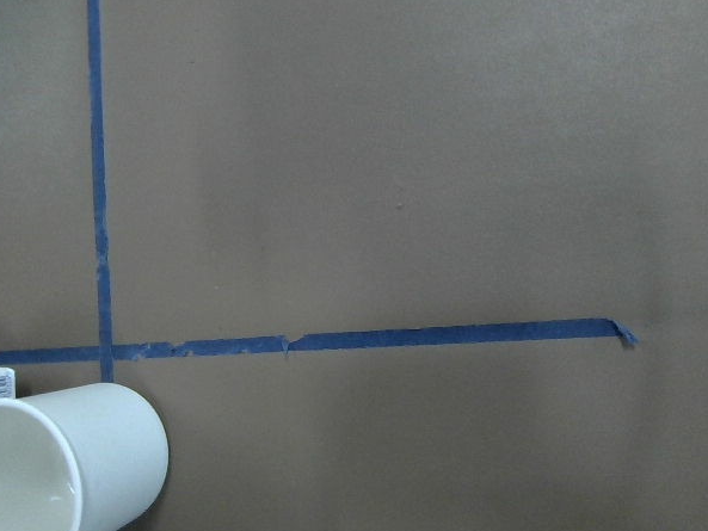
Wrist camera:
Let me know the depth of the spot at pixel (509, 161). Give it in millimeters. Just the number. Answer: 307
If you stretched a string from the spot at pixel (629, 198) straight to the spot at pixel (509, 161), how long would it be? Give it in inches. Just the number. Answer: 2.6
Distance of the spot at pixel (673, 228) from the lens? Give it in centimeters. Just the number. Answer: 28.6
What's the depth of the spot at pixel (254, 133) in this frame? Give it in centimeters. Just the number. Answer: 34.5
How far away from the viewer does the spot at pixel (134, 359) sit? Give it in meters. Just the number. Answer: 0.357
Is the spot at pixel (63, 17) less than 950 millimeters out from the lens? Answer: yes
